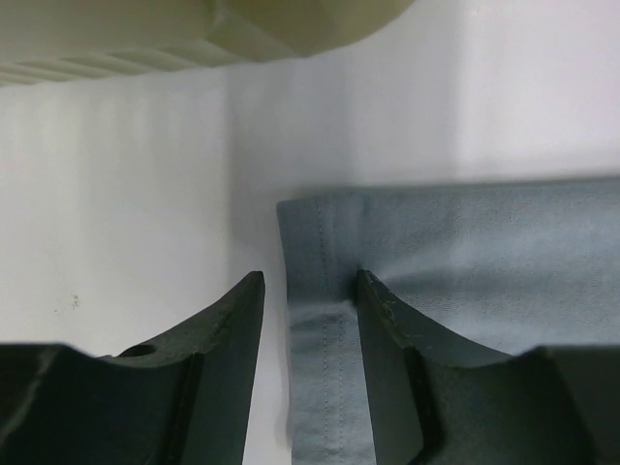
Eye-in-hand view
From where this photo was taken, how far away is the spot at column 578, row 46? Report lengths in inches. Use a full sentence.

From where the picture was taken, the spot at column 578, row 46 is about 4.7in away.

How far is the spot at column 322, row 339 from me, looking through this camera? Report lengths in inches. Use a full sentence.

In camera coordinates, the spot at column 322, row 339 has a depth of 6.1in.

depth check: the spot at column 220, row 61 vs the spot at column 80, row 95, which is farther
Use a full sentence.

Of the pair the spot at column 220, row 61 and the spot at column 80, row 95, the one farther out is the spot at column 80, row 95.

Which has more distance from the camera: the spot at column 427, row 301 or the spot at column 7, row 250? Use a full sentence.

When the spot at column 7, row 250 and the spot at column 427, row 301 are compared by camera distance, the farther is the spot at column 7, row 250.

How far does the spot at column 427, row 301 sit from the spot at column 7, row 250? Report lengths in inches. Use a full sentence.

The real-world distance between the spot at column 7, row 250 and the spot at column 427, row 301 is approximately 7.9in.

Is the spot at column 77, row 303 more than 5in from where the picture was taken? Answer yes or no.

Yes.

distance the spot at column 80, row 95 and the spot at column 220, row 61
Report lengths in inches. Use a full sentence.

The actual distance between the spot at column 80, row 95 and the spot at column 220, row 61 is close to 2.7in.

